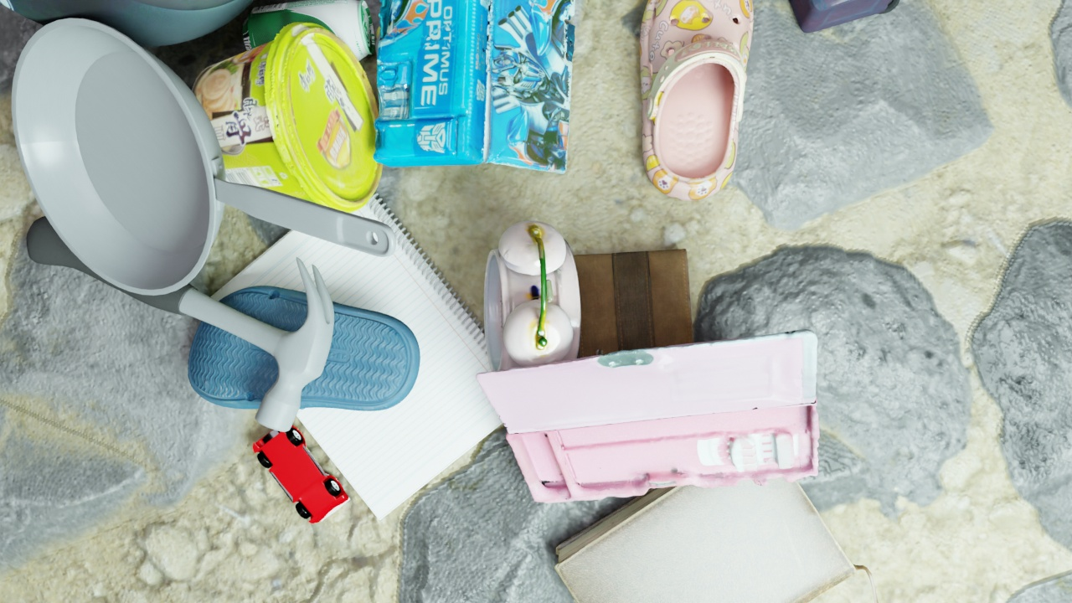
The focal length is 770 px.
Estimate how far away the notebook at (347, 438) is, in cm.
66.8
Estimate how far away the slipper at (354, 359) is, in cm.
63.8
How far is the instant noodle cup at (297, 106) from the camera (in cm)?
60.7
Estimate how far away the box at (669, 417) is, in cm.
57.4
